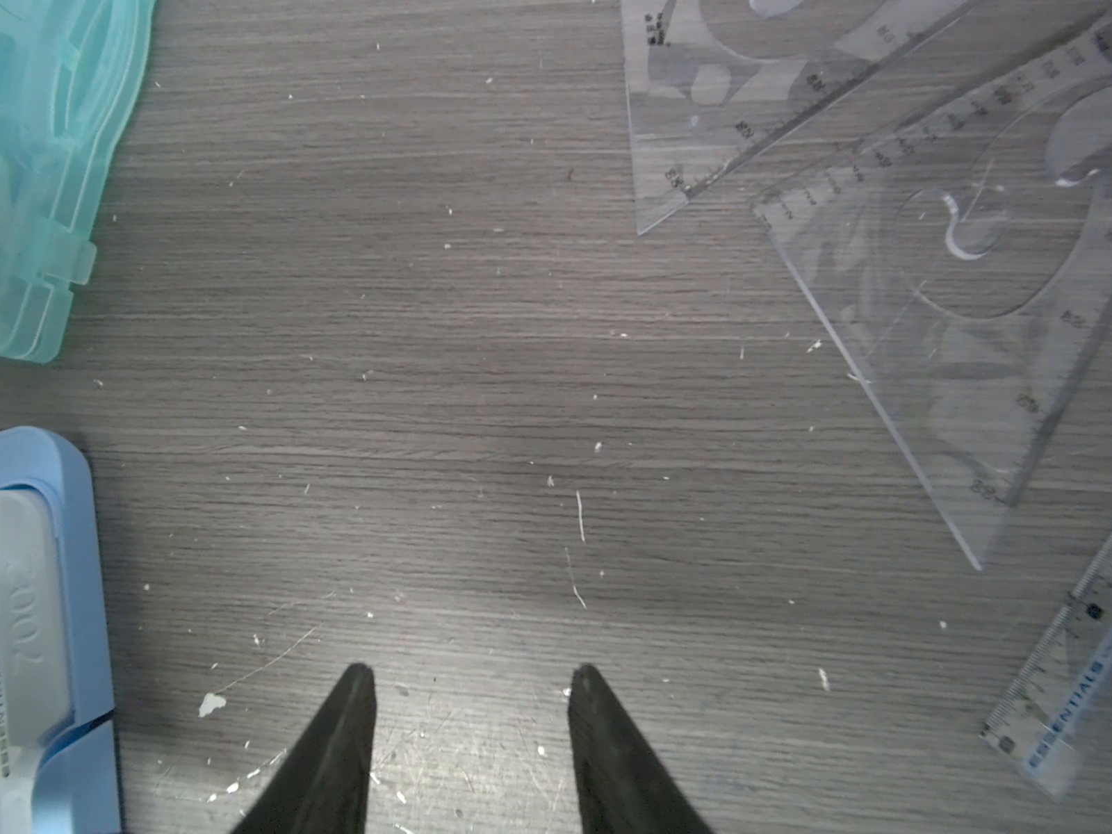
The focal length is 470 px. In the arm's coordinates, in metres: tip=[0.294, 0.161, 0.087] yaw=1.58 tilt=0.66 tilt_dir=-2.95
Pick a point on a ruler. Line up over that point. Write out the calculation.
Ruler: at (1035, 722)
Going straight down, the gripper lands at: (519, 610)
Gap right in the image: about 0.162 m
Gap up in the image: about -0.025 m
Image right, in the arm's axes = (cos(yaw), sin(yaw)) = (cos(1.58), sin(1.58)) = (-0.009, 1.000)
Image up, in the arm's axes = (-sin(yaw), cos(yaw)) = (-1.000, -0.009)
Move = gap right * image right + gap up * image up = 0.162 * (-0.009, 1.000) + (-0.025) * (-1.000, -0.009) = (0.024, 0.162) m
New position = tip + move = (0.294, 0.161) + (0.024, 0.162) = (0.318, 0.323) m
Distance to move = sqrt(0.024^2 + 0.162^2) = 0.164 m
Lined up before the move (within 0.02 m)? 0.164 >= 0.02, so no
